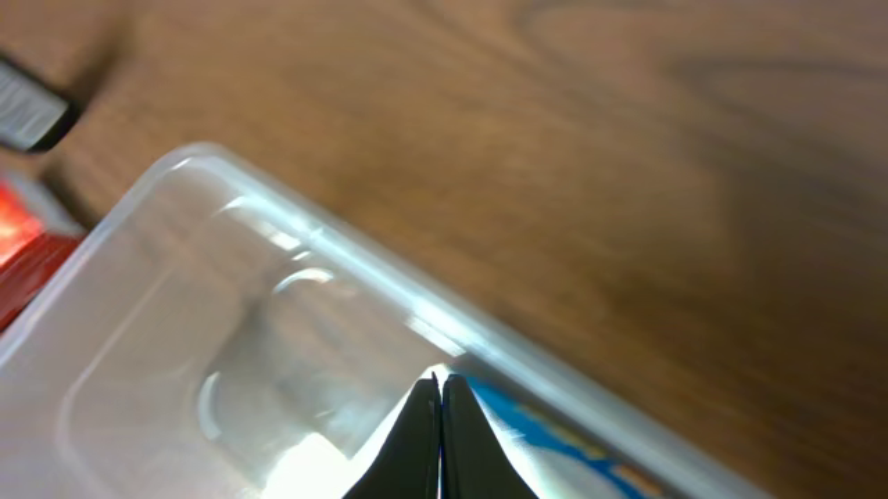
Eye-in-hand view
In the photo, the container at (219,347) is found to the left of the gripper.
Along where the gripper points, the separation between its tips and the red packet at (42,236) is 15.5 cm.
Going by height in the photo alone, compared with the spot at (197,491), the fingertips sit higher.
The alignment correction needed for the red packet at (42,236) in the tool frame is 22.2 cm left and 2.6 cm down.
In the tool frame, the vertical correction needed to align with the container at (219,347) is 8.1 cm down.
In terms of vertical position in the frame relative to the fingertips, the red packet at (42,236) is further up.
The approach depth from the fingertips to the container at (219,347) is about 12.8 cm.
